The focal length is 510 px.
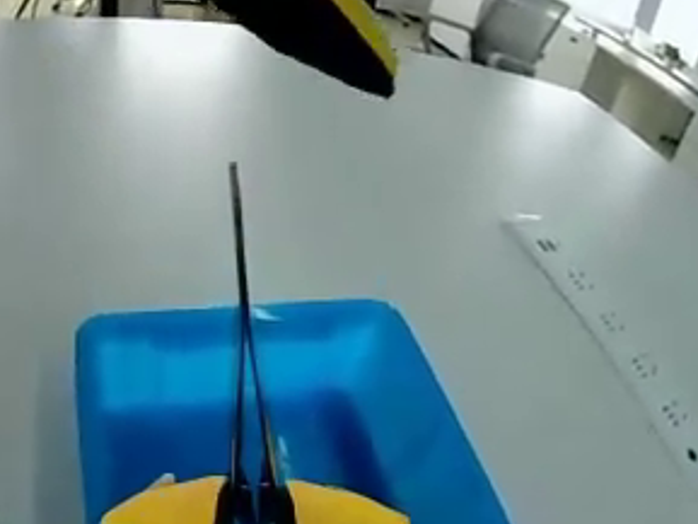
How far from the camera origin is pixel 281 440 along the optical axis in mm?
198

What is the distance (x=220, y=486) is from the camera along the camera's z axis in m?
0.101

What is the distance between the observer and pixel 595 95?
270.1 centimetres

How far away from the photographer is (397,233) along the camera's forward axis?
344 millimetres

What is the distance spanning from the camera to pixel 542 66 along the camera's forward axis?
2.770m

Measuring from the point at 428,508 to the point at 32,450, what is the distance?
15.0 cm

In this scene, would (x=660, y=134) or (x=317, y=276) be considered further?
(x=660, y=134)

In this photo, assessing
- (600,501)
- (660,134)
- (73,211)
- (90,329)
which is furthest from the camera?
(660,134)

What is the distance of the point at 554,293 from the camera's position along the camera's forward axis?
0.346 meters

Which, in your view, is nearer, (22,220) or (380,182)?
(22,220)

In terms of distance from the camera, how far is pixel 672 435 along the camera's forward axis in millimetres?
269

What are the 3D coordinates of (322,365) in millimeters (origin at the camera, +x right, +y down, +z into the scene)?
(-10, 43, 210)

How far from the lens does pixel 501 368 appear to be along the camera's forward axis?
273 millimetres

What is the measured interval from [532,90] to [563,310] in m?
0.614

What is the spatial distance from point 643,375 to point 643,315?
0.076 meters

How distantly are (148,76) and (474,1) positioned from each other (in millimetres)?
3922

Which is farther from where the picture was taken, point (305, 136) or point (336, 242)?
point (305, 136)

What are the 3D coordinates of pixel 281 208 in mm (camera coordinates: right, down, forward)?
(-43, -34, 327)

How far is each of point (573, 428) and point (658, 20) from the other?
5918 millimetres

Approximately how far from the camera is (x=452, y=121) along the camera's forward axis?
1.806 ft

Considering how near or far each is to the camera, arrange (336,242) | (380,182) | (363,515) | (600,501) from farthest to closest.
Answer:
(380,182)
(336,242)
(600,501)
(363,515)

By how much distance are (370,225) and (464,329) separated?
0.097 m

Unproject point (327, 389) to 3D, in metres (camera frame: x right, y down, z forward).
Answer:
(-0.009, 0.056, 0.218)
